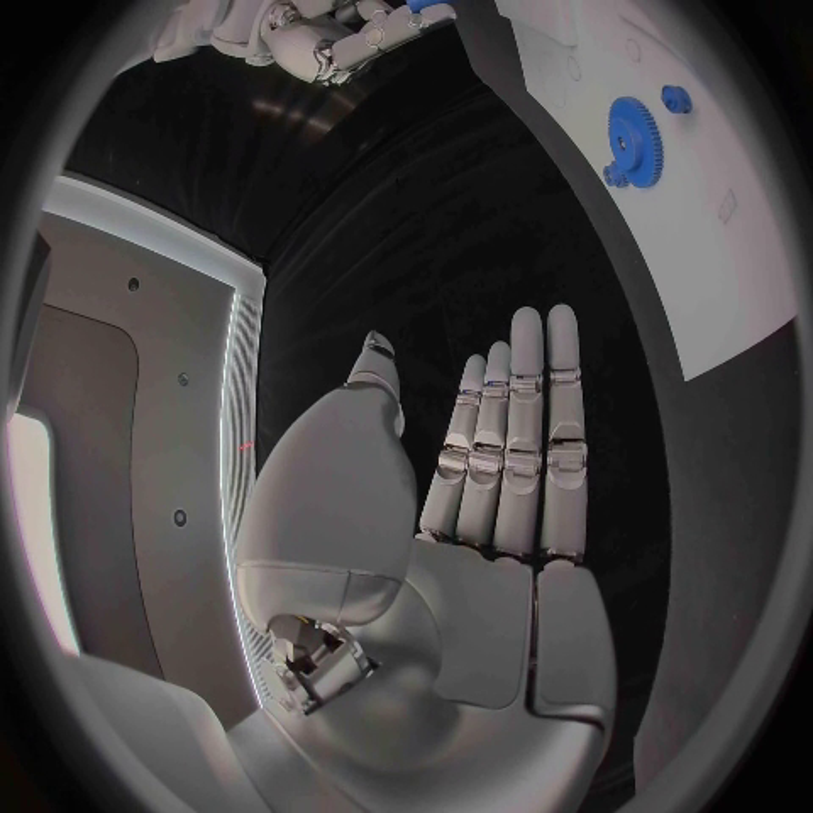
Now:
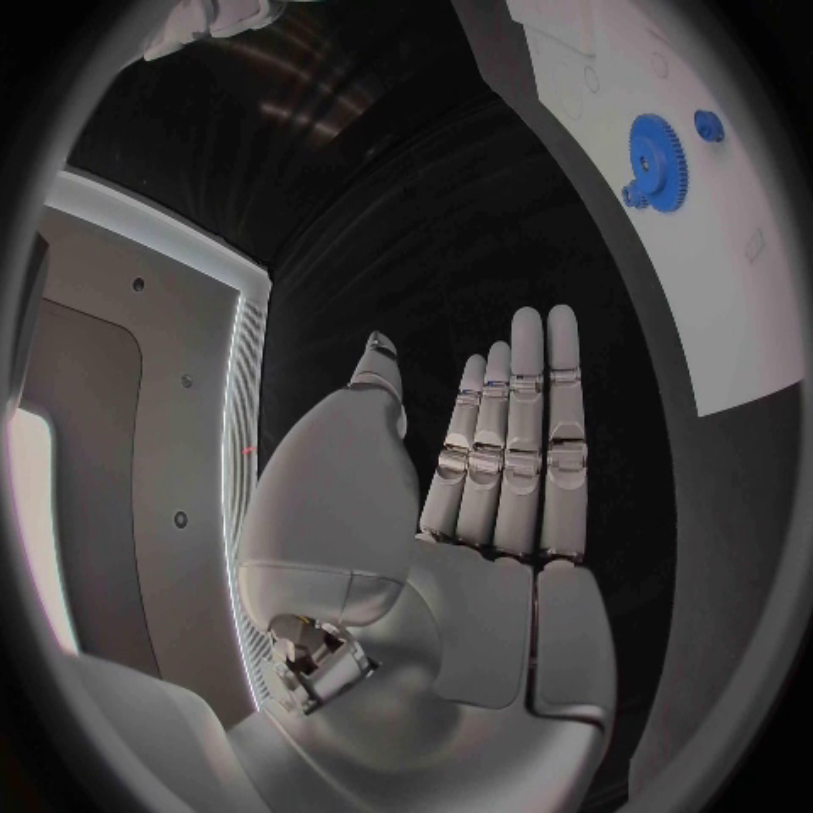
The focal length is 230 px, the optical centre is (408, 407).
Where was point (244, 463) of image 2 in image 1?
[242, 459]
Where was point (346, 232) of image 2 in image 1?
[340, 226]
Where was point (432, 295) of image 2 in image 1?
[426, 284]
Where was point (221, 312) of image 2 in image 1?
[216, 310]
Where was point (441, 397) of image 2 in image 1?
[436, 383]
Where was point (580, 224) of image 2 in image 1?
[571, 211]
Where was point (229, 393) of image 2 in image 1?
[226, 390]
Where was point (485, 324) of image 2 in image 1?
[480, 312]
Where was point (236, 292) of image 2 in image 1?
[230, 289]
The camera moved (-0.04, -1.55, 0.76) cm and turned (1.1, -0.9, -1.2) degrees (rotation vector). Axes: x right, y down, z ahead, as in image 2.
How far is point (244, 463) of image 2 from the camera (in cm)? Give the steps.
Match in image 1: (242, 459)
Lens distortion: too large to triangulate
Depth by eye ≈ 116.8 cm
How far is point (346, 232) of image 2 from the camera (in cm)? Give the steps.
Match in image 1: (340, 226)
Lens distortion: too large to triangulate
Depth by eye ≈ 98.7 cm
